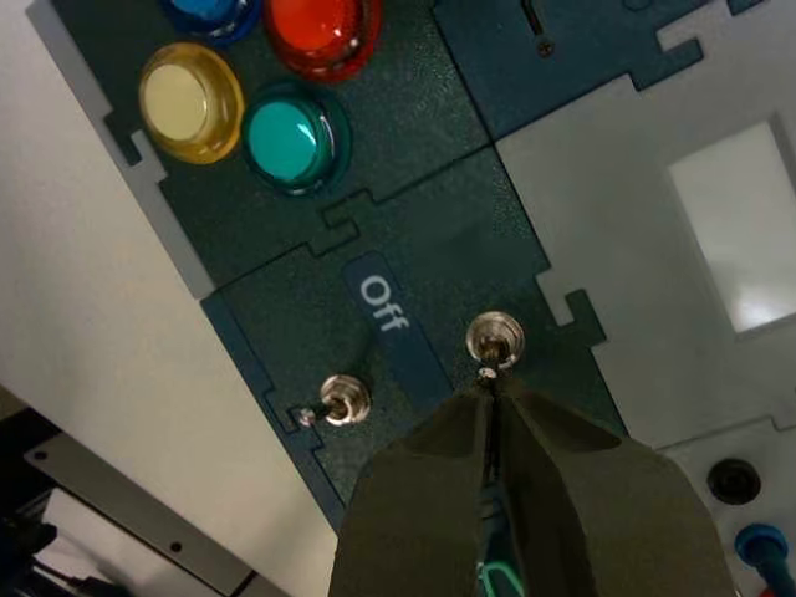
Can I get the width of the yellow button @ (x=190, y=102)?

0.029 metres

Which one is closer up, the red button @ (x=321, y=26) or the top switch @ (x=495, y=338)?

the red button

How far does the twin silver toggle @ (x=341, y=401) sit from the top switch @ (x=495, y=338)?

0.054 metres

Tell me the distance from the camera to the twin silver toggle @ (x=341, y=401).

0.167 metres

